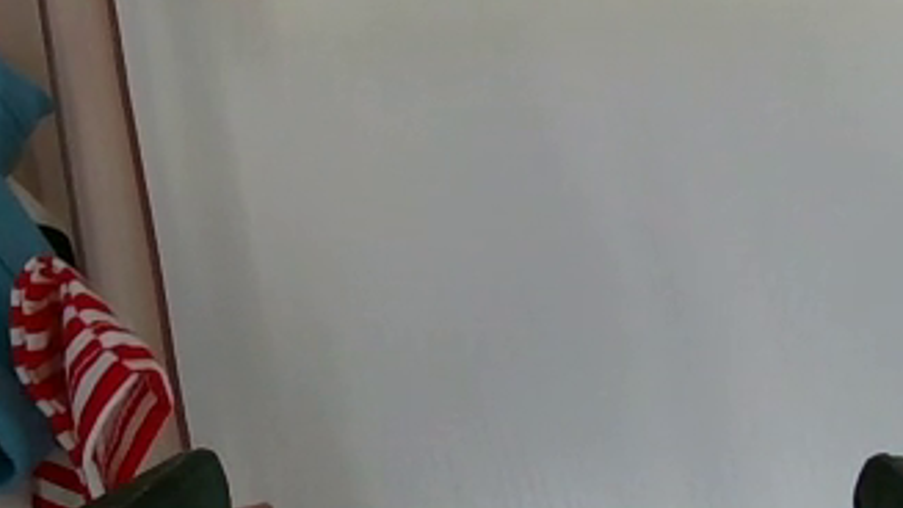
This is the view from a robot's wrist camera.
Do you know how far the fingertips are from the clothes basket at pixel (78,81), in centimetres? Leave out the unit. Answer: 19.1
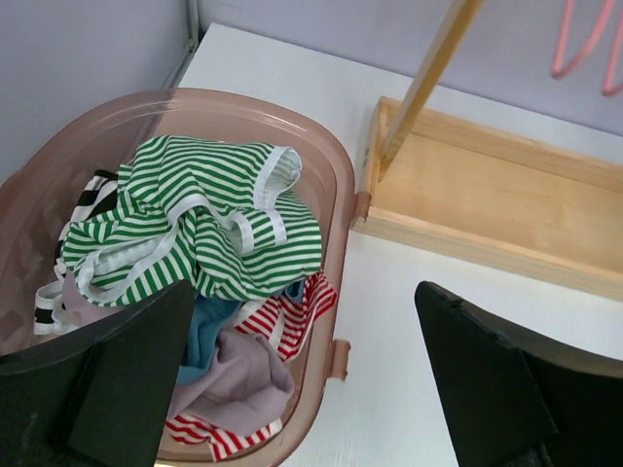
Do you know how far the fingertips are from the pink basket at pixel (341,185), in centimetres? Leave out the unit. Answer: 33.5
